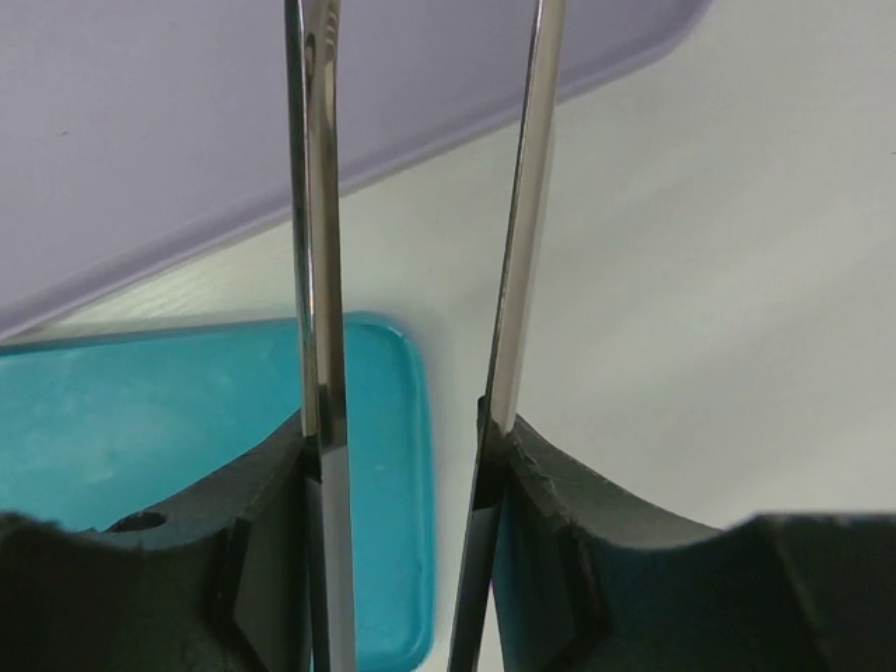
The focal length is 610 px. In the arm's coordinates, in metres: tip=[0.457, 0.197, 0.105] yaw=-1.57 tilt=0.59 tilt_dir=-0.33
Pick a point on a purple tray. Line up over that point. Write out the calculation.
Purple tray: at (53, 136)
Going straight down, the gripper lands at: (358, 309)
Offset right in the picture ≈ -0.096 m
Offset up in the picture ≈ 0.062 m
Picture right, in the arm's axes = (cos(yaw), sin(yaw)) = (cos(-1.57), sin(-1.57)) = (0.001, -1.000)
Picture up, in the arm's axes = (-sin(yaw), cos(yaw)) = (1.000, 0.001)
Move = offset right × picture right + offset up × picture up = -0.096 × (0.001, -1.000) + 0.062 × (1.000, 0.001) = (0.062, 0.096) m
Target = tip + move = (0.457, 0.197) + (0.062, 0.096) = (0.519, 0.293) m
Length of the move = √(0.062² + 0.096²) = 0.114 m
Lined up before moving (within 0.02 m)? 0.114 ≥ 0.02, so no
